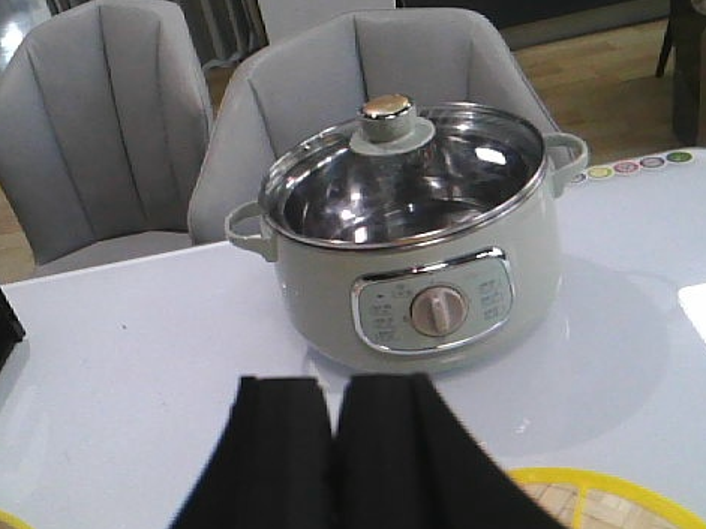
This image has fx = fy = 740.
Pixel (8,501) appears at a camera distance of 23.2 inches.
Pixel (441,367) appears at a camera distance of 23.0 inches.
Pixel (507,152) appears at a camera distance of 23.9 inches.
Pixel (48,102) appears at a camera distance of 57.9 inches.
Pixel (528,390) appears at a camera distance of 22.9 inches.
